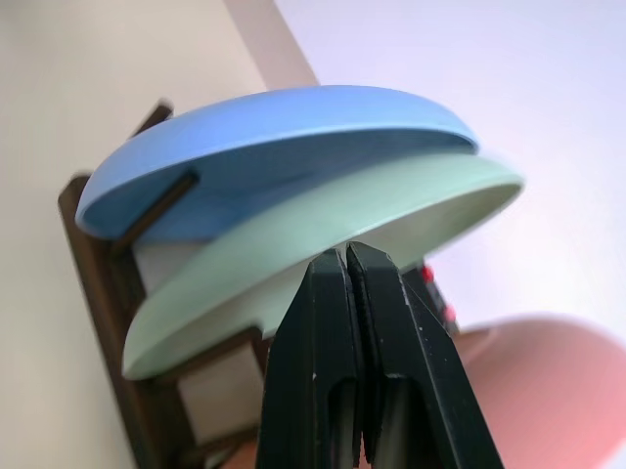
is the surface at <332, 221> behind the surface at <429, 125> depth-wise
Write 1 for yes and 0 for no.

0

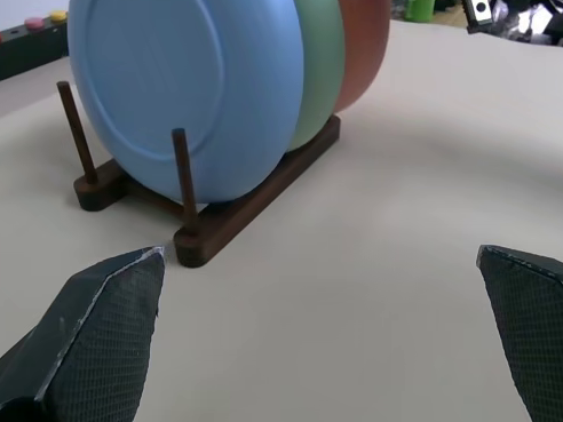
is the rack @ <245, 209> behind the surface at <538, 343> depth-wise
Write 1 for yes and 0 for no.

1

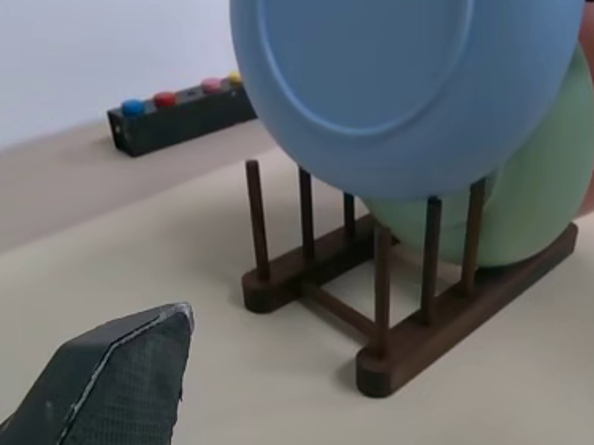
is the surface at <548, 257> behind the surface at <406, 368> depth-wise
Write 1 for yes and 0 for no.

1

